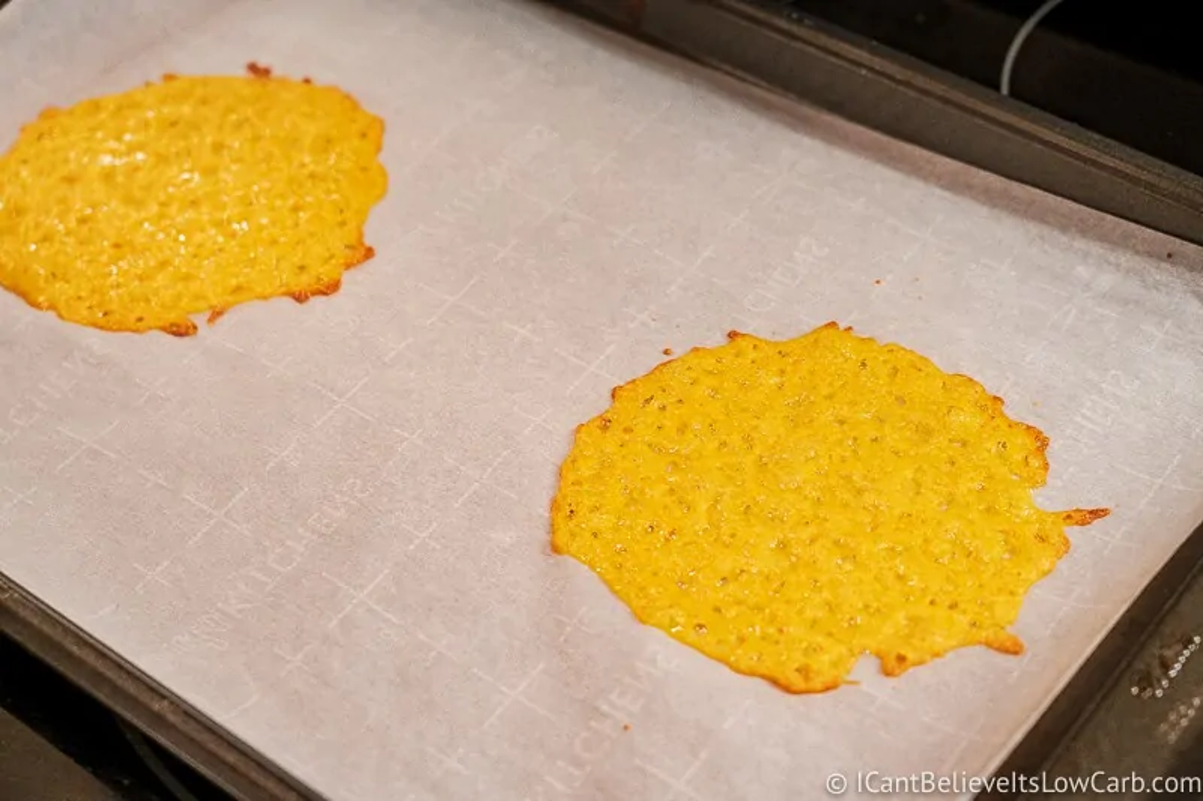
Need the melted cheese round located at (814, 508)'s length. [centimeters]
15.0 centimeters.
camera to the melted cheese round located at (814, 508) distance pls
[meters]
0.579 meters.
